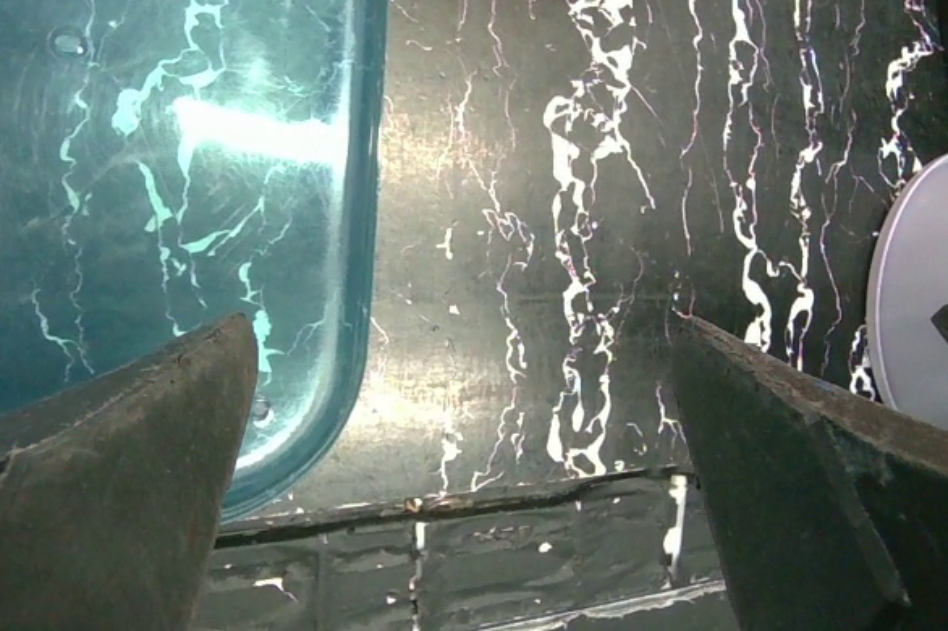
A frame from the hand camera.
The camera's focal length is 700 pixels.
<question>Moving forward 10 in along where it's aimed, does the hand stay short of the container located at (93, 23)? Format: JSON</question>
<answer>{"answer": false}</answer>
<question>do i go right to grab the container located at (93, 23)? Format: JSON</question>
<answer>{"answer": false}</answer>
